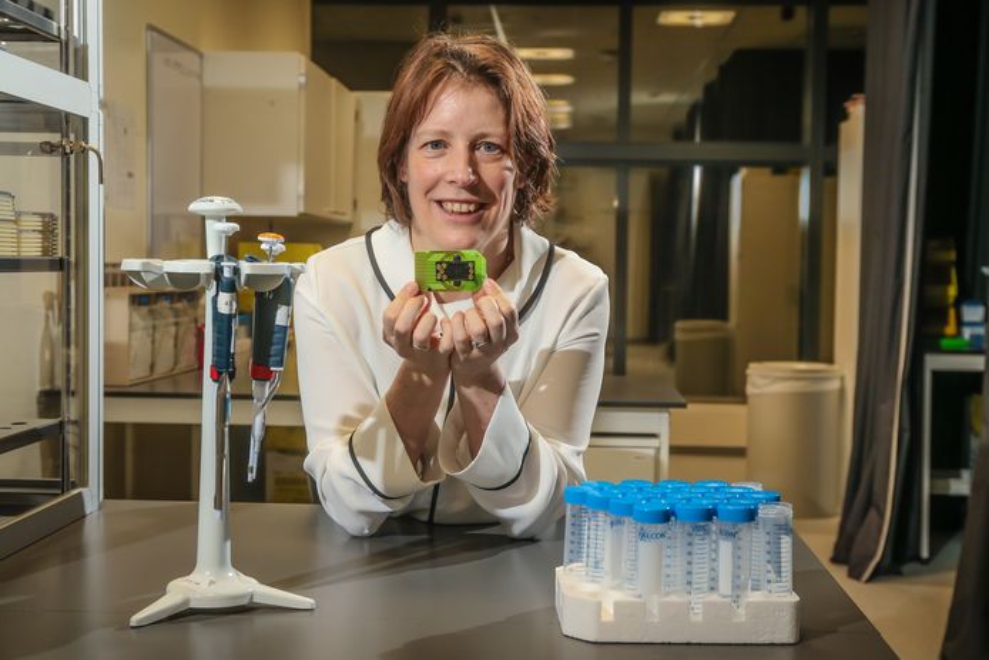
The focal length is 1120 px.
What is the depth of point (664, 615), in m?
1.005
